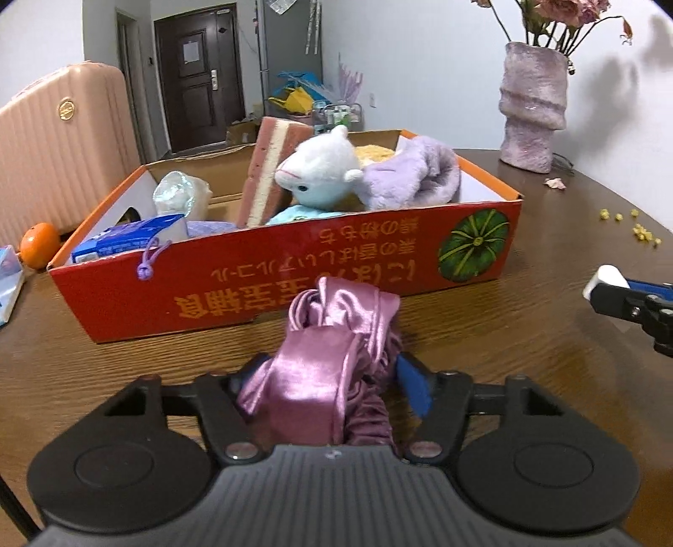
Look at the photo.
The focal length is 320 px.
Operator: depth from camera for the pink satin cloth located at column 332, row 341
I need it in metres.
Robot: approx. 0.116 metres
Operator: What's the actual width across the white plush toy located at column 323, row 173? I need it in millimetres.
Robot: approx. 58 millimetres
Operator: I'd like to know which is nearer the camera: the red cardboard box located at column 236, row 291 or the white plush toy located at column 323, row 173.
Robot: the red cardboard box
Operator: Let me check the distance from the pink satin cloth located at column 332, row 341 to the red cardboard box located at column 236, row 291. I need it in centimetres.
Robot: approx. 8.5 centimetres
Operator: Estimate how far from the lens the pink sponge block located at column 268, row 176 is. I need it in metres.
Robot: approx. 0.237 metres
